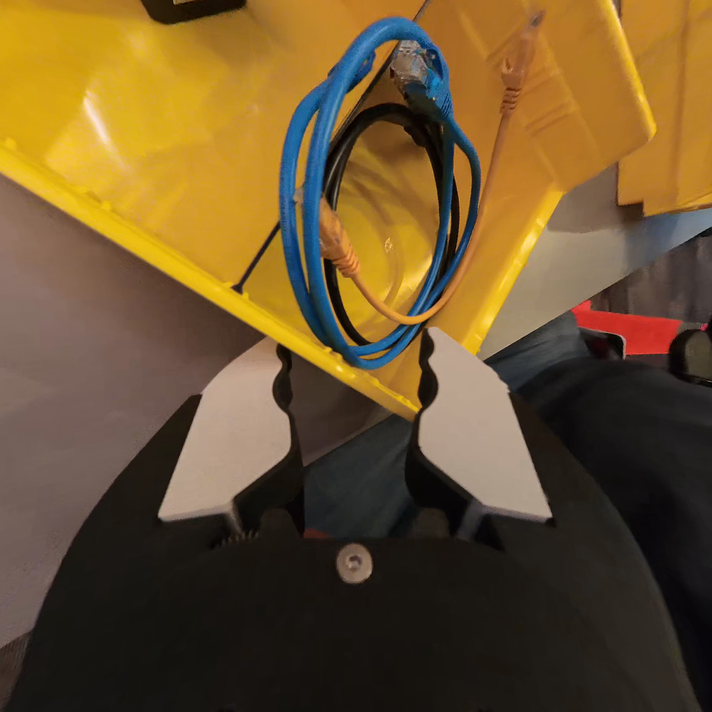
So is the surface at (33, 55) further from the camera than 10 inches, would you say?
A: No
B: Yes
A: No
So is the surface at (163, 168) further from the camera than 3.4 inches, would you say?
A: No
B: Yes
B: Yes
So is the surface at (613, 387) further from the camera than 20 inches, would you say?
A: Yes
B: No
B: No
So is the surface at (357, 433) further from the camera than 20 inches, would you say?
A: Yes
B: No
B: No
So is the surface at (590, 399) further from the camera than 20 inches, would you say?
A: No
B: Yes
A: No
